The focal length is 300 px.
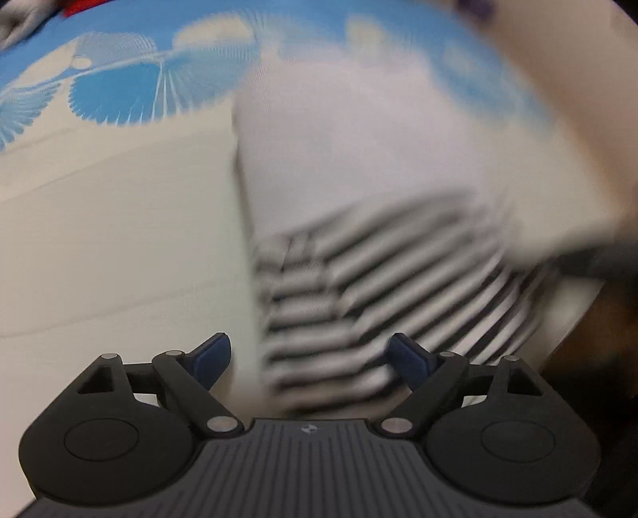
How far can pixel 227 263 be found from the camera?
0.190 metres

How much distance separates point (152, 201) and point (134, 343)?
104 millimetres

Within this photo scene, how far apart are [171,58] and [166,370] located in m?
0.401

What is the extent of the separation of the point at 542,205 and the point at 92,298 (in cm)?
55.3

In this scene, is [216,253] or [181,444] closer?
[181,444]

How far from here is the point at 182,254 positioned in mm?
184

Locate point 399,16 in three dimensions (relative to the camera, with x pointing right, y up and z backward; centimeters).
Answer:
(24.1, 68.0, -57.1)

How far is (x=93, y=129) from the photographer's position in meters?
0.222

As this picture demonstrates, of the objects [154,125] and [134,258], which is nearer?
[134,258]

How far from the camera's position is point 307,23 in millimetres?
410

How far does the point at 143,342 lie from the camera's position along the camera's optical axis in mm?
157

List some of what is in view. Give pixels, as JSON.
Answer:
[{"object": "striped hem", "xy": [339, 339]}]

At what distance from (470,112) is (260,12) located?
42.7 cm

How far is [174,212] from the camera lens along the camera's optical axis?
196mm

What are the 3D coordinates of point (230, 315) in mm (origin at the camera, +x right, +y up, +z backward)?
(-50, -31, -179)

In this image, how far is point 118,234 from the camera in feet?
0.581

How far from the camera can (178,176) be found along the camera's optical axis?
0.692 feet

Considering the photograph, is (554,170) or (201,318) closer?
(201,318)
